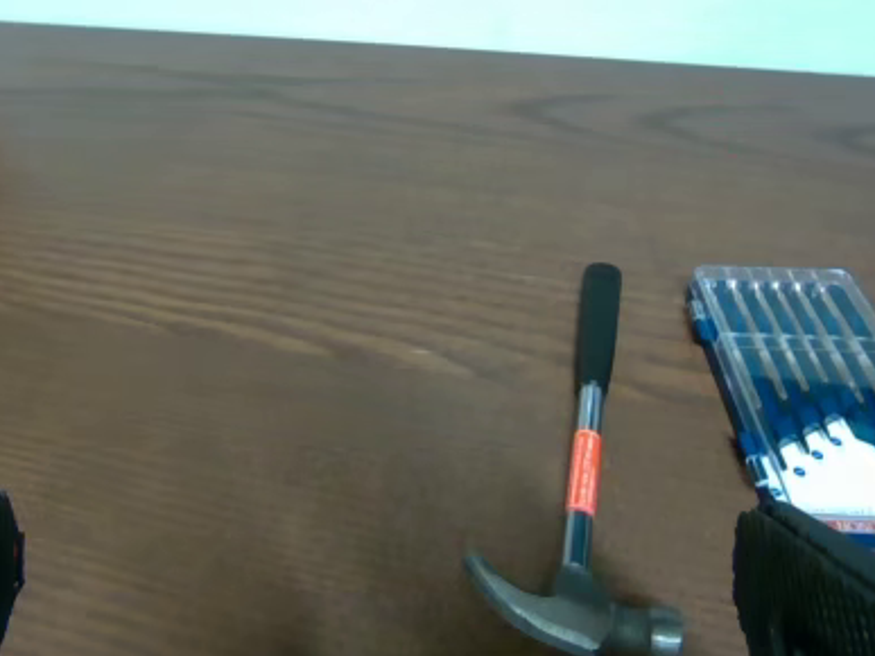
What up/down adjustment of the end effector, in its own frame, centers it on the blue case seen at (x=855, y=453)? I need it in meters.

0.100 meters down.

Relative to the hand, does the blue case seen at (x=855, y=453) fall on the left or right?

Right.

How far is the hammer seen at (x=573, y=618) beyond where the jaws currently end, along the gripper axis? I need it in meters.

0.076 meters.

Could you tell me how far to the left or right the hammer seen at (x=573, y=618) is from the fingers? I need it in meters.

0.056 meters to the right.

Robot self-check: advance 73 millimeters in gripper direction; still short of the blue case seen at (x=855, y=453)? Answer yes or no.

Yes.

